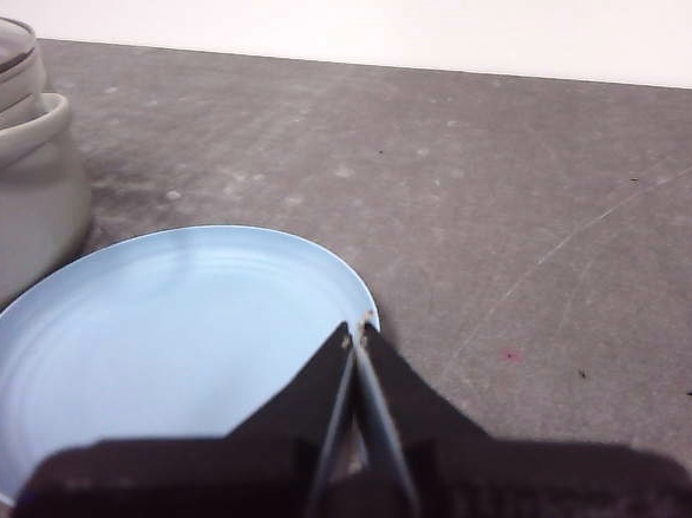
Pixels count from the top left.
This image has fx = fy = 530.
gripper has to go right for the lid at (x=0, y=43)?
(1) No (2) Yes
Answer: (1)
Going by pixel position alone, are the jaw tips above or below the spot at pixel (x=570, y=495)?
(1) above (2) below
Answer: (1)
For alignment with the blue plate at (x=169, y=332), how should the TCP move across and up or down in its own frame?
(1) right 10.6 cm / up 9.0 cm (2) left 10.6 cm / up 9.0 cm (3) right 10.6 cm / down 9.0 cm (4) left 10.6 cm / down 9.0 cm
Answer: (4)
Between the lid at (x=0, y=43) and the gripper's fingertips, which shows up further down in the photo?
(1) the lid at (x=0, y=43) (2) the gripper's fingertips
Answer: (2)
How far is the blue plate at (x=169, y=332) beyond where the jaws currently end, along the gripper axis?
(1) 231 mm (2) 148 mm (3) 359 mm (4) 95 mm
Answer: (2)
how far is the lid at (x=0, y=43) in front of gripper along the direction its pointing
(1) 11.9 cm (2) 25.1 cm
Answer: (2)
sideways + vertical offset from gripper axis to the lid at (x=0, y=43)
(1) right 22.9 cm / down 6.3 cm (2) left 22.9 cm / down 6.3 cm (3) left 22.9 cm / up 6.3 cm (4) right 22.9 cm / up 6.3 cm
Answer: (3)
